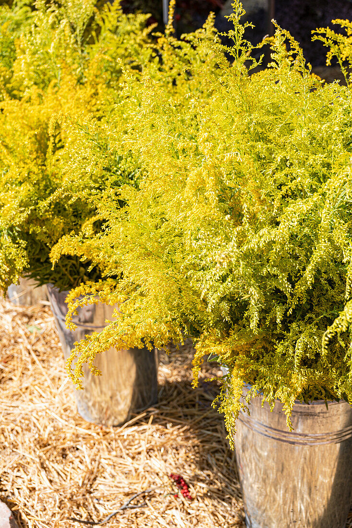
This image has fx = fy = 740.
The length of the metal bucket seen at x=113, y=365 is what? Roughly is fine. 35 centimetres
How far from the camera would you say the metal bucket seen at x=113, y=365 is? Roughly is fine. 165 centimetres
